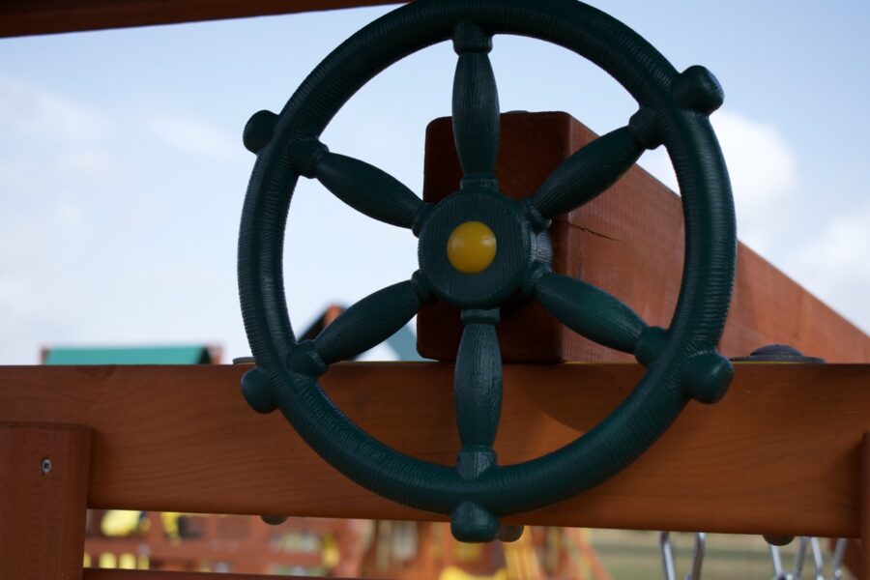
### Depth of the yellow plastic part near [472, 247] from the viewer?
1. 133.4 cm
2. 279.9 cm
1.

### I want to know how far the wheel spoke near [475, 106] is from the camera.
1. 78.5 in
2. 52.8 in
2.

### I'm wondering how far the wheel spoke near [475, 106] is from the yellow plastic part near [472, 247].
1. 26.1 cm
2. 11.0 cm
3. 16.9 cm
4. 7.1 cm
2.

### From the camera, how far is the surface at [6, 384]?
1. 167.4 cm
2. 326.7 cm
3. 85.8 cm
1.

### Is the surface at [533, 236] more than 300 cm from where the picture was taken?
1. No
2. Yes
1.

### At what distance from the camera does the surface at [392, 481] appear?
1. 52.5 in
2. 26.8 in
1.

